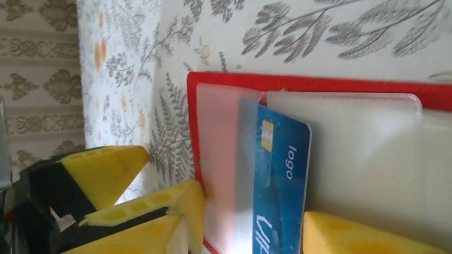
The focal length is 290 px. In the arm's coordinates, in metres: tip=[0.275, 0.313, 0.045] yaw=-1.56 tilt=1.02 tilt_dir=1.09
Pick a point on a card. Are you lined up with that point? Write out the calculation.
Card: pixel (279, 191)
Where the gripper would land if it went straight down: (297, 211)
Gap right in the image ≈ -0.009 m
Gap up in the image ≈ 0.005 m
Image right, in the arm's axes = (cos(yaw), sin(yaw)) = (cos(-1.56), sin(-1.56)) = (0.011, -1.000)
Image up, in the arm's axes = (-sin(yaw), cos(yaw)) = (1.000, 0.011)
Move = gap right * image right + gap up * image up = -0.009 * (0.011, -1.000) + 0.005 * (1.000, 0.011) = (0.005, 0.009) m
Goal = tip + move = (0.275, 0.313) + (0.005, 0.009) = (0.280, 0.322) m
Length of the move = sqrt(0.005^2 + 0.009^2) = 0.010 m
Lined up (within 0.02 m)? 0.010 < 0.02, so yes
